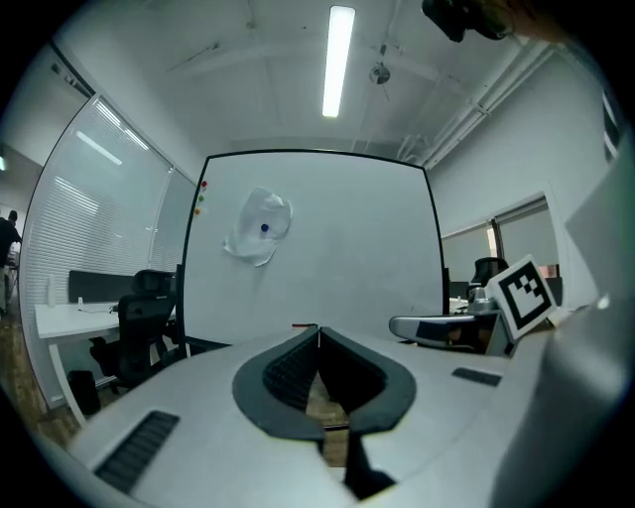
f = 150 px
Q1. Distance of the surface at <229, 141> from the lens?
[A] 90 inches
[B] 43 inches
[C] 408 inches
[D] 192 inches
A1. A

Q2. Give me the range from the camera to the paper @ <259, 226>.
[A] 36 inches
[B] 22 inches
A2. B

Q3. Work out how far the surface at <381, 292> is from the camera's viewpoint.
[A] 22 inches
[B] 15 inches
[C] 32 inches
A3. A

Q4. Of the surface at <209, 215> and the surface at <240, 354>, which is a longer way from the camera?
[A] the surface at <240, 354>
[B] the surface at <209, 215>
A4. B

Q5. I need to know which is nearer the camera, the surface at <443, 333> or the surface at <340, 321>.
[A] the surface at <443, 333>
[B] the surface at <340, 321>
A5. A

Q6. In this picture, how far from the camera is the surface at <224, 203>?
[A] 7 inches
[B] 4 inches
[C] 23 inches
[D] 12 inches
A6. C

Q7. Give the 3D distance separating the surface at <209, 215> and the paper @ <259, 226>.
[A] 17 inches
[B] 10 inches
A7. B

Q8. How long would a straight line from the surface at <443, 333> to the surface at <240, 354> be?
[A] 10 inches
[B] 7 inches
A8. B

